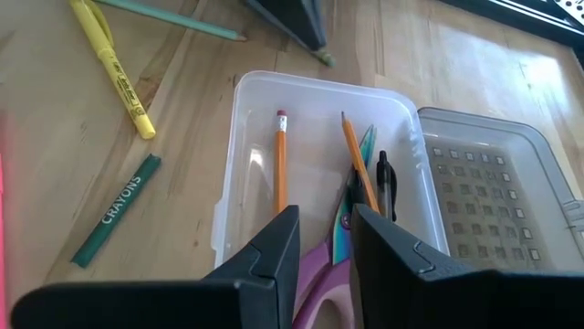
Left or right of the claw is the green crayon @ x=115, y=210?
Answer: left
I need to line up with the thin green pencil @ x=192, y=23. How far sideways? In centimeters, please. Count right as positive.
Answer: -10.1
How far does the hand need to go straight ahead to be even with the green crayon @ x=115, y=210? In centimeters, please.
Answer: 5.2
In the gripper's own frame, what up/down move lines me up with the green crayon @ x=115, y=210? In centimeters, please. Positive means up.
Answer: -2.7
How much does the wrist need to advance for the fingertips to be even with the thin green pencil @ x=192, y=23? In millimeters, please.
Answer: 185
